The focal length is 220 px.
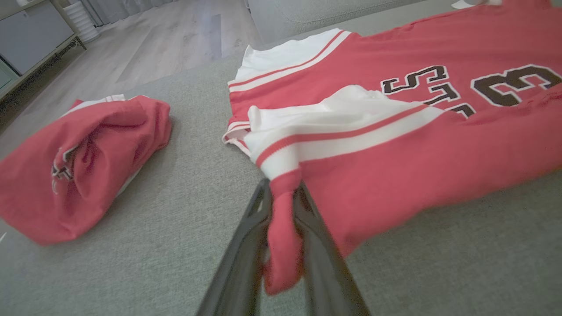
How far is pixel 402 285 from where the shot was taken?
116 millimetres

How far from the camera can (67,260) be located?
0.533ft

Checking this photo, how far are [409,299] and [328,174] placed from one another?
0.080m

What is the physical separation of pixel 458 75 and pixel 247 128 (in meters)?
0.200

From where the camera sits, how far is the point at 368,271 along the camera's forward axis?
4.82 inches

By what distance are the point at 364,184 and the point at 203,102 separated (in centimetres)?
21.3

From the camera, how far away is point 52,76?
1743mm

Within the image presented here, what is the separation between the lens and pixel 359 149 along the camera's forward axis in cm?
13.4

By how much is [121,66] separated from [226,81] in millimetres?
1766

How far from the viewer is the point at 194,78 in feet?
1.035

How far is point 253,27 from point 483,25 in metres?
1.564

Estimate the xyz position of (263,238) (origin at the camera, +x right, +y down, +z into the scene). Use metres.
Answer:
(-0.006, 0.025, 0.076)

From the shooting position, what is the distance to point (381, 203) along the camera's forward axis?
0.388ft

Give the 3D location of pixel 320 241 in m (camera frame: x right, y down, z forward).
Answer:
(0.013, 0.024, 0.070)

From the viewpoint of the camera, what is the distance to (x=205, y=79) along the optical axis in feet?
0.988

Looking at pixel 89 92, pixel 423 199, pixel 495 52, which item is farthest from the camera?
pixel 89 92

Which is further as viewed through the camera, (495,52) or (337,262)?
(495,52)

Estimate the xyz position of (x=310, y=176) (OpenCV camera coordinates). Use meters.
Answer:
(0.017, 0.005, 0.124)

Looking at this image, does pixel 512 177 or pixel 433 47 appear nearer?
pixel 512 177

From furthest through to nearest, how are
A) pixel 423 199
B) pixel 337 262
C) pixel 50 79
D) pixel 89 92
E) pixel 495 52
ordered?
pixel 50 79 > pixel 89 92 > pixel 495 52 > pixel 423 199 > pixel 337 262

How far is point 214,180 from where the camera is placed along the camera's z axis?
17.8cm

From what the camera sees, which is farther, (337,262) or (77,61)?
(77,61)

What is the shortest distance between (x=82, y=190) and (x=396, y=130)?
0.757 ft
